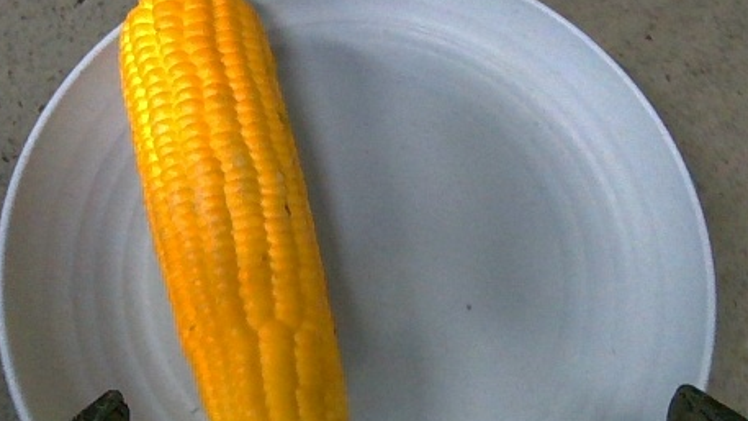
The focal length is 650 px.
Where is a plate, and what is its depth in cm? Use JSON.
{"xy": [511, 228], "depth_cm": 23.5}
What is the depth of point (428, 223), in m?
0.233
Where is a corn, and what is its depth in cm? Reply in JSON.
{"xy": [216, 154], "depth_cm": 18.6}
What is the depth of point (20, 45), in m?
0.250
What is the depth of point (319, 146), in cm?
23.7
